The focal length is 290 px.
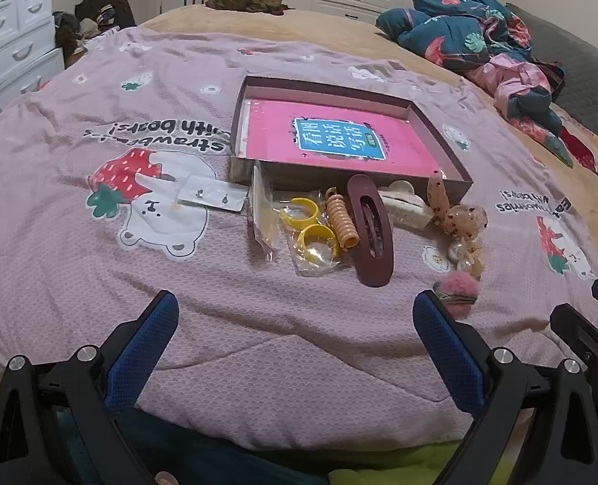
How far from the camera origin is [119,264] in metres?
0.206

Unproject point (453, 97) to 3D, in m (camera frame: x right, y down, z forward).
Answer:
(0.433, -0.391, 0.637)

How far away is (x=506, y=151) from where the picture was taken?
470mm

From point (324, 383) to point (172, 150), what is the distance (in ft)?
0.960

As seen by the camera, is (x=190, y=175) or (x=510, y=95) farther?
(x=510, y=95)

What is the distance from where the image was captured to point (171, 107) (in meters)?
0.354

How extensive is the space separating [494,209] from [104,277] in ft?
1.552

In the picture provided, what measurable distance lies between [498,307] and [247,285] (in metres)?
0.247

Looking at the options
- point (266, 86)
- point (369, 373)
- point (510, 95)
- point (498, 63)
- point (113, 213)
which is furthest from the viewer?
point (498, 63)

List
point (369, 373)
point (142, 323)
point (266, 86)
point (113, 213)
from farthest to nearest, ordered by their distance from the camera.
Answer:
point (266, 86)
point (113, 213)
point (369, 373)
point (142, 323)

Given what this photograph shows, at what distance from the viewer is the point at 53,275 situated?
18.0 cm

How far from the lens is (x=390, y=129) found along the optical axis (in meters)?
0.432

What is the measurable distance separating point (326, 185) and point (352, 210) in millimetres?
54

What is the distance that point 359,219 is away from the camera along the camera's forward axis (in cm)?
25.2

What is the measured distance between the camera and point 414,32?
3.083 feet

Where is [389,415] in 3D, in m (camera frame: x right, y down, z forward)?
(0.070, 0.135, 0.185)

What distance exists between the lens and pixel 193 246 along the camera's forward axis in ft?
0.757

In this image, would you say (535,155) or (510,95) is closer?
(535,155)

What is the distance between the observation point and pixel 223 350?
188mm

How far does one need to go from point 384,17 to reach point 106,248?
155.3 cm

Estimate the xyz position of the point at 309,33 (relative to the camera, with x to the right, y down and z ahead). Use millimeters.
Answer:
(44, -753, 843)

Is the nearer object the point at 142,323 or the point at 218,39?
the point at 142,323

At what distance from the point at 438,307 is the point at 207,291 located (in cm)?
16.6
